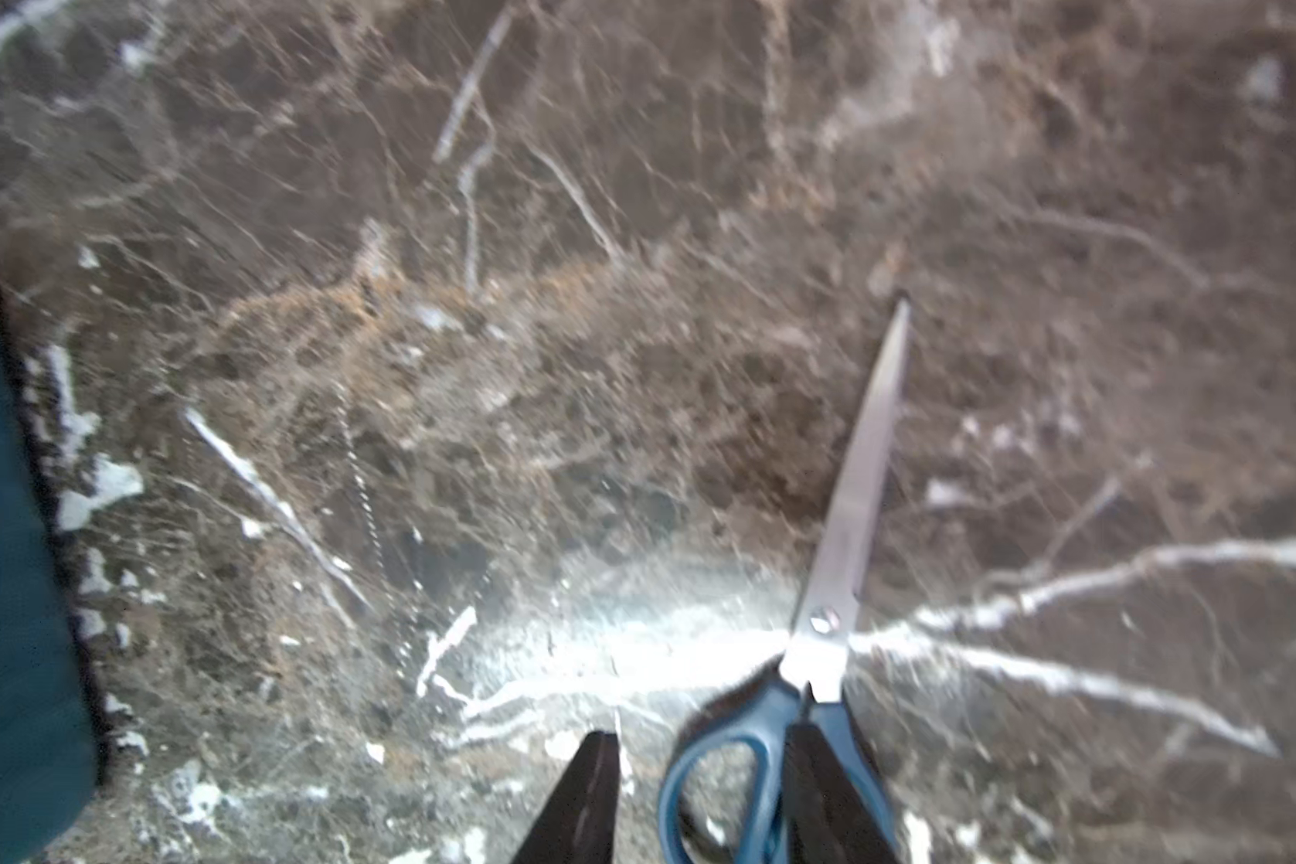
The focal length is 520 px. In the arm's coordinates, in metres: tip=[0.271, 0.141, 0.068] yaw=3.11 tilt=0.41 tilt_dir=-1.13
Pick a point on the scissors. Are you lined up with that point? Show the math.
Scissors: at (812, 665)
Going straight down, the gripper lands at: (731, 629)
Gap right in the picture ~ 0.023 m
Gap up in the picture ~ -0.006 m
Picture right, in the arm's axes = (cos(yaw), sin(yaw)) = (cos(3.11), sin(3.11)) = (-1.000, 0.032)
Picture up, in the arm's axes = (-sin(yaw), cos(yaw)) = (-0.032, -1.000)
Move = gap right * picture right + gap up * picture up = 0.023 * (-1.000, 0.032) + (-0.006) * (-0.032, -1.000) = (-0.023, 0.007) m
Target = tip + move = (0.271, 0.141) + (-0.023, 0.007) = (0.248, 0.148) m
Distance to move = sqrt((-0.023)**2 + 0.007**2) = 0.024 m
Lined up (within 0.02 m)? 0.024 >= 0.02, so no
